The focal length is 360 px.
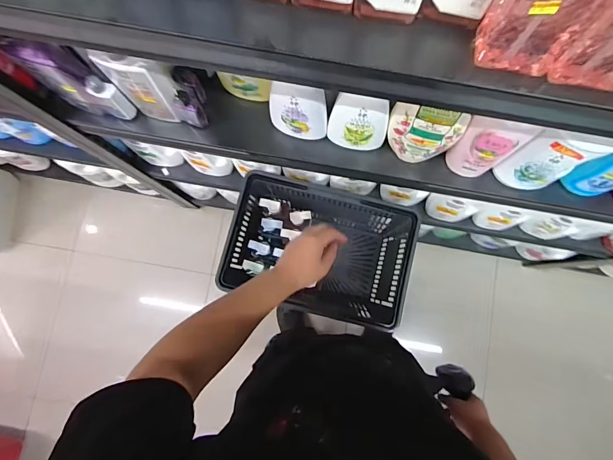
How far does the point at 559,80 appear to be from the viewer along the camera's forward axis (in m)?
0.362

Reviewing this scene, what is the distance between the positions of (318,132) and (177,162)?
1.792ft

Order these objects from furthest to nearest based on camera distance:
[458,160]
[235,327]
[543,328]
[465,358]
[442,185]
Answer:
[543,328], [465,358], [442,185], [458,160], [235,327]

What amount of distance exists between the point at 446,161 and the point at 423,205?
1.175 ft

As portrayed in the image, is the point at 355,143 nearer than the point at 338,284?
Yes

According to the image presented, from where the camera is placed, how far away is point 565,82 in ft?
1.190

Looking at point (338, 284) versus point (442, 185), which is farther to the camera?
point (338, 284)

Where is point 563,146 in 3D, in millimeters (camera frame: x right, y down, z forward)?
(389, -127, 528)

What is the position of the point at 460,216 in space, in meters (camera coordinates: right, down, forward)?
(0.431, -0.037, 0.985)

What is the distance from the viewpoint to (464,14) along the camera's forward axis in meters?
0.371

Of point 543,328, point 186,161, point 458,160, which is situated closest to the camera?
point 458,160

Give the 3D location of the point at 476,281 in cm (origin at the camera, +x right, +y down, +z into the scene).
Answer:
(73.6, 21.9, 151.9)

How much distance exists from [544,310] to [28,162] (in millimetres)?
2391

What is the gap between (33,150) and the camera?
1.223 m

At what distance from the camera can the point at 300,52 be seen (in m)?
0.431

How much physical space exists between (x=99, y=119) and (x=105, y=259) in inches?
44.24

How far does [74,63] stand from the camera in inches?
24.02

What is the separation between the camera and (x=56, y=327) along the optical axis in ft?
5.278

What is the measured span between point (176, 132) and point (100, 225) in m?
1.183

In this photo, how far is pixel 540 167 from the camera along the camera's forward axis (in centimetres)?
59.7

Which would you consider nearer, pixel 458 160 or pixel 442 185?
pixel 458 160

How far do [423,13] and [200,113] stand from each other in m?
0.452

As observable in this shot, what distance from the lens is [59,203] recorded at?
1.741m
